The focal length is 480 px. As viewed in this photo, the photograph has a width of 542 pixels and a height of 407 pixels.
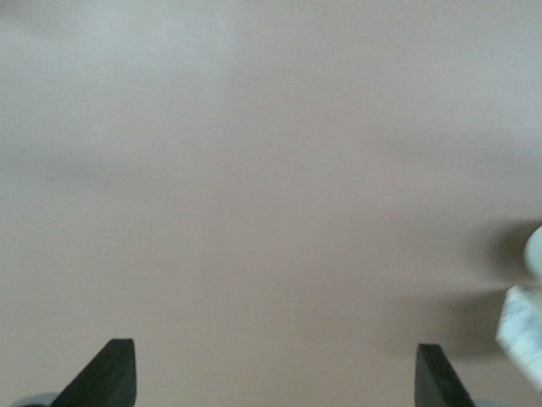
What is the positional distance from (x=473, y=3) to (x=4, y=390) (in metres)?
0.74

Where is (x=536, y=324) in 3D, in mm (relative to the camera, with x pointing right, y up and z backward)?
(286, -130, -494)

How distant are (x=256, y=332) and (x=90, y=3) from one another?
0.42 meters

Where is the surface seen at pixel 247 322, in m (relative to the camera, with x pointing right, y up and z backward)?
(-0.028, -0.147, -0.598)

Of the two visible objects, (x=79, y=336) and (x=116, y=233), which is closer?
(x=116, y=233)

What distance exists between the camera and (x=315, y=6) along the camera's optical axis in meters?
0.50

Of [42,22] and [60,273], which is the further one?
[60,273]

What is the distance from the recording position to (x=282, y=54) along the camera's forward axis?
0.52m

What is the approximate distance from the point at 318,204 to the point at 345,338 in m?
0.17

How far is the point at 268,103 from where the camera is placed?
0.53 meters

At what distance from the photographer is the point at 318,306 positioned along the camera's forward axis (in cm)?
58.4

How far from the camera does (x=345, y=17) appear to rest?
50.1cm

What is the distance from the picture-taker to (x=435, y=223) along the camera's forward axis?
1.796 feet

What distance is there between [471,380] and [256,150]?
1.301ft

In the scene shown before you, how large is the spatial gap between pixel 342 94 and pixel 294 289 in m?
0.24

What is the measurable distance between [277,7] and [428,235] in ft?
1.01

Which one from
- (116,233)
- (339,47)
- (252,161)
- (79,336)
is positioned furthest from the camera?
(79,336)

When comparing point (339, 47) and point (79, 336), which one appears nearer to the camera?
point (339, 47)

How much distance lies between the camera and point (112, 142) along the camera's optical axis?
1.827ft

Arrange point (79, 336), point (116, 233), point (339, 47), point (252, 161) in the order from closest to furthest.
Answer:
point (339, 47) → point (252, 161) → point (116, 233) → point (79, 336)

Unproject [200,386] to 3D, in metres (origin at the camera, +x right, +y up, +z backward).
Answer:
(-0.089, -0.235, -0.624)

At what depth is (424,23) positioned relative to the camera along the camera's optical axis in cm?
49.5

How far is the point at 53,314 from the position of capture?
0.62m
